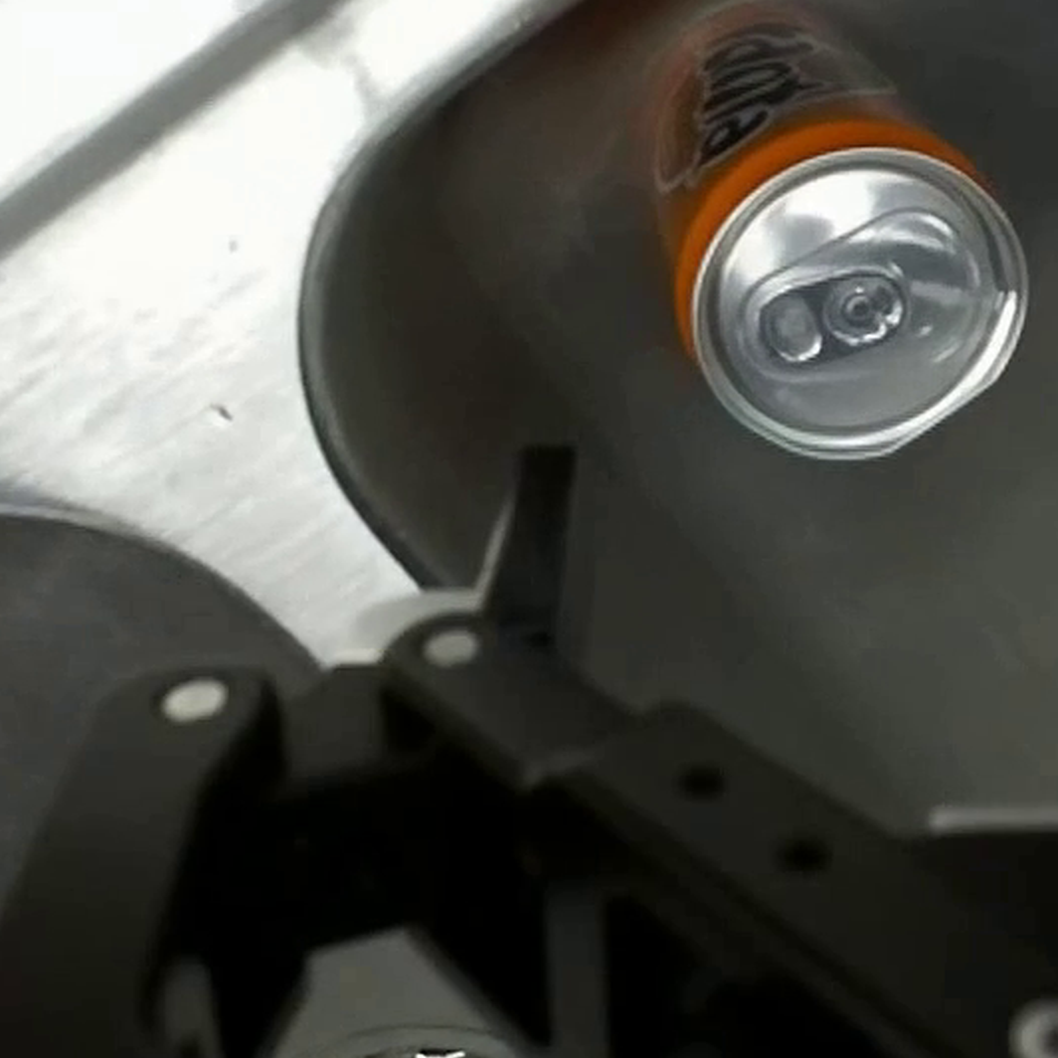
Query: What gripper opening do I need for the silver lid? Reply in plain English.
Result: Edge to edge, the silver lid spans 0.053 metres.
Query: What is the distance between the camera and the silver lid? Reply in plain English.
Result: In camera coordinates, the silver lid has a depth of 0.228 metres.
